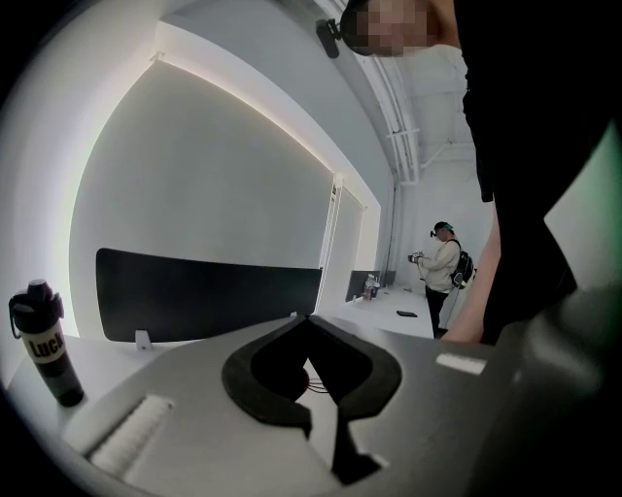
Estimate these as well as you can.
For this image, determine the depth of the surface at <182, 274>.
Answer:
around 30.3 cm
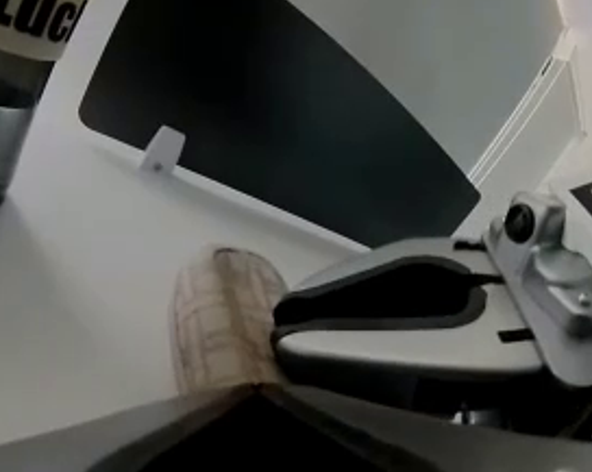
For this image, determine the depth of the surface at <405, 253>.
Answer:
around 17.4 cm
